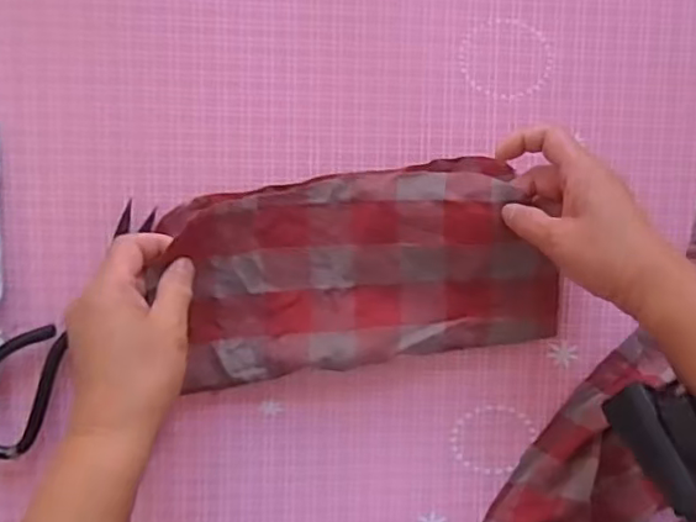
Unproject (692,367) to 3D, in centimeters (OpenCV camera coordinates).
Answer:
(18.4, 5.6, 36.0)

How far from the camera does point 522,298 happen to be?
19.04 inches

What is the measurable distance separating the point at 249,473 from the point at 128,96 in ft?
0.915

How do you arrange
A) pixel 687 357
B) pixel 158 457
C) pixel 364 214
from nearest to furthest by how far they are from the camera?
1. pixel 687 357
2. pixel 364 214
3. pixel 158 457

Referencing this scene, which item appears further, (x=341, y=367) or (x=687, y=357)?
(x=341, y=367)

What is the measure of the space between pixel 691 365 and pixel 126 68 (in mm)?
394

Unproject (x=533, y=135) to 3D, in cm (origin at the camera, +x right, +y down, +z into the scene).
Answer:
(11.9, -8.1, 43.1)

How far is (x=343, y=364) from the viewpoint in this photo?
49.0cm

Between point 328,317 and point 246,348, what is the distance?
6.1 centimetres

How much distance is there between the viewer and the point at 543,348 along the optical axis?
0.513 meters

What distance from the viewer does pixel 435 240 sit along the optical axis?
474mm

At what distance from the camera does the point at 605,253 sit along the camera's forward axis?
0.391 m

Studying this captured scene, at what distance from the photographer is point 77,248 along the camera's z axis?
493 millimetres

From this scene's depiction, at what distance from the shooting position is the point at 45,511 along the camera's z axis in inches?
14.91

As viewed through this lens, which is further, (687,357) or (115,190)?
(115,190)

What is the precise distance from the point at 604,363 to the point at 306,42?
12.49 inches

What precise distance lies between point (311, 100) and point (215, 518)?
0.309 metres

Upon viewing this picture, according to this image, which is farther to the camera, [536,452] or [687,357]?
[536,452]

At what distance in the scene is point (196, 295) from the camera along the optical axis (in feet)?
1.583

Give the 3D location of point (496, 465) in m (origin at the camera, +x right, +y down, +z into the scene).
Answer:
(0.114, 0.154, 0.528)

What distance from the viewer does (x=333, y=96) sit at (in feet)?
1.574

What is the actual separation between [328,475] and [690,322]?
28.4 cm

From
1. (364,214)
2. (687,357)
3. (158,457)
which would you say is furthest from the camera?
(158,457)
